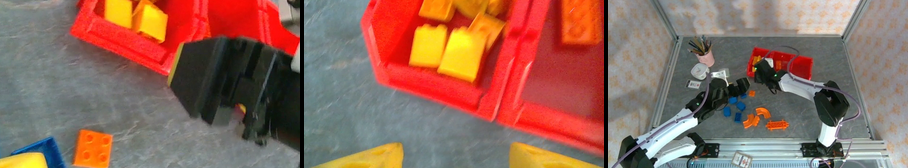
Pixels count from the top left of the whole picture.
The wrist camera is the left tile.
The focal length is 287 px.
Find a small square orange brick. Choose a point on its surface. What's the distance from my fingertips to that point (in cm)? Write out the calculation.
Where the fingertips would meet: pixel (184, 166), depth ~ 9.4 cm
Small square orange brick: pixel (92, 149), depth ~ 26.4 cm
Ahead = object depth - fingertip depth = 26.4 - 9.4 = 17.0 cm
Right of the fingertips ~ -8.4 cm
Down from the fingertips ~ 4.8 cm
Straight-line distance = sqrt(ahead**2 + right**2 + down**2) = sqrt(17.0**2 + (-8.4)**2 + 4.8**2) = 19.6 cm
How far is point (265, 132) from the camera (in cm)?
18.7
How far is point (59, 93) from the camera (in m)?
0.276
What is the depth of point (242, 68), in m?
0.185
